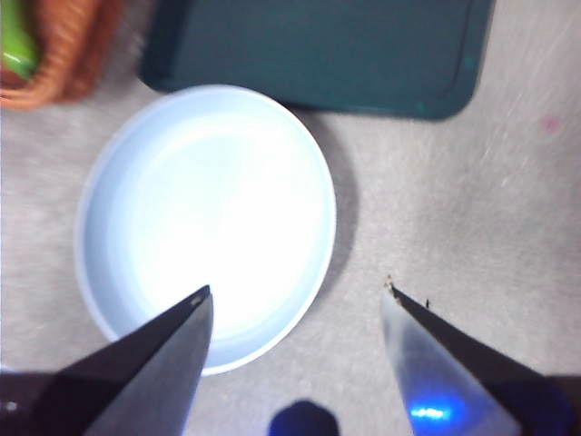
The basket seen at (64, 46) fixed: must the gripper move left to align with it?
Answer: Yes
Looking at this wrist camera image, in which direction, left or right, would the plate seen at (204, 218) have to be shifted to sit in line with the gripper?
Answer: Right
To reach the tray seen at (319, 50), does the plate seen at (204, 218) need to go left or right, judging by the image?
Answer: Right
To get the plate seen at (204, 218) to the tray seen at (319, 50), which way does it have to go in the frame: down or up?
Answer: Up
Would the gripper's fingertips stop short of the plate seen at (204, 218) on a forward move of 40 cm?
Answer: No
To bring the basket seen at (64, 46) over to the plate seen at (204, 218), does the robot need to move it down or up in the image?
Answer: Down
